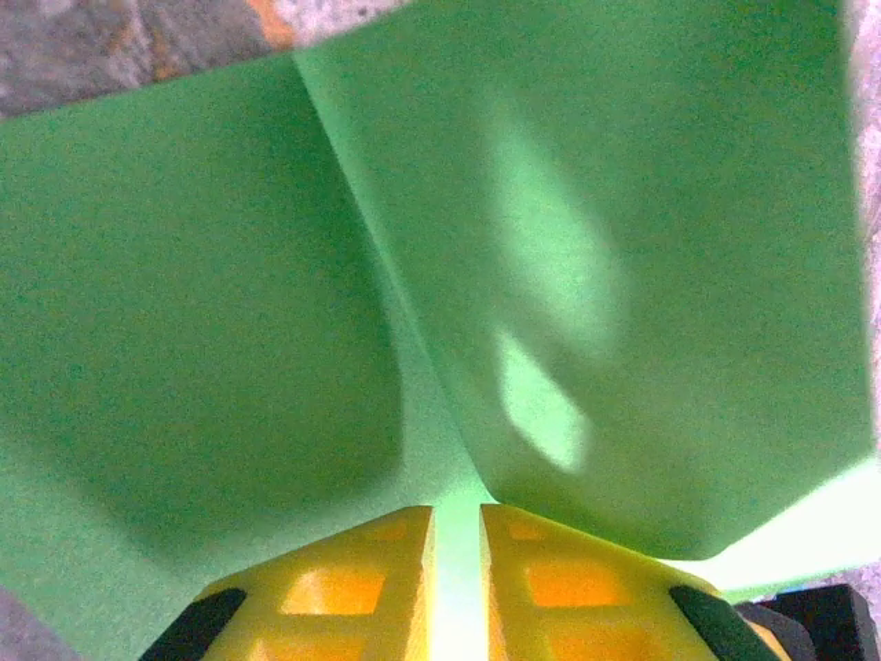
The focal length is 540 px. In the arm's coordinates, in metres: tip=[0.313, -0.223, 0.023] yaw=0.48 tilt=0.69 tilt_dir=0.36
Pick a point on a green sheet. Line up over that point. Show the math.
Green sheet: pixel (545, 234)
Spot straight below the gripper: (438, 518)
Offset right in the picture: about 0.015 m
Offset up in the picture: about 0.051 m
Picture right, in the arm's axes = (cos(yaw), sin(yaw)) = (cos(0.48), sin(0.48)) = (0.887, 0.462)
Picture up, in the arm's axes = (-sin(yaw), cos(yaw)) = (-0.462, 0.887)
Move = offset right * picture right + offset up * picture up = 0.015 * (0.887, 0.462) + 0.051 * (-0.462, 0.887) = (-0.010, 0.052) m
New position = tip + move = (0.313, -0.223) + (-0.010, 0.052) = (0.303, -0.171) m
Length of the move = sqrt((-0.010)^2 + 0.052^2) = 0.053 m
Already lined up (within 0.02 m)? 0.053 >= 0.02, so no
